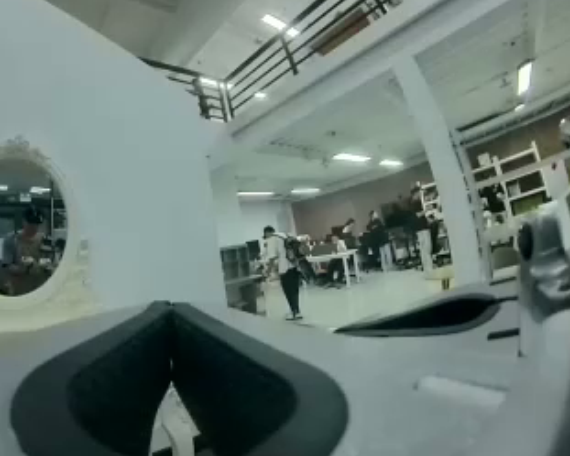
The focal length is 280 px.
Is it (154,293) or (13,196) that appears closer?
(13,196)

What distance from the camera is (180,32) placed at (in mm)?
4368

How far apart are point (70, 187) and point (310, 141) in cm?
472.3

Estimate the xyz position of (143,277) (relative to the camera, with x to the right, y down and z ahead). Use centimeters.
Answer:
(-62.2, 25.3, 116.9)

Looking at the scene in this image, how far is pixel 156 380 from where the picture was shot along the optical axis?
96 millimetres

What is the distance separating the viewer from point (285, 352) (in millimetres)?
83

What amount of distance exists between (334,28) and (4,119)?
3772mm

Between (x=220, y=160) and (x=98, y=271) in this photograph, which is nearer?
(x=98, y=271)

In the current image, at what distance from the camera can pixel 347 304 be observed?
4.940 m

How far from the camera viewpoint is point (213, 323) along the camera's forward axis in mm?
95

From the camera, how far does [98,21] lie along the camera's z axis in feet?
11.184

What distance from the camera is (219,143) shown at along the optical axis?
170.30 inches

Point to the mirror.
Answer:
(15, 228)

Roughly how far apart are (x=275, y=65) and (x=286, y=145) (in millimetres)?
1605

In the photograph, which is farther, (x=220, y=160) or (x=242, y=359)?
(x=220, y=160)

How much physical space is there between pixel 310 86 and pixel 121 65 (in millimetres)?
2548

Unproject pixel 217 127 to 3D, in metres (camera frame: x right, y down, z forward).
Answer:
(-1.028, -1.625, 4.208)

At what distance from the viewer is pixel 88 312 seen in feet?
3.067
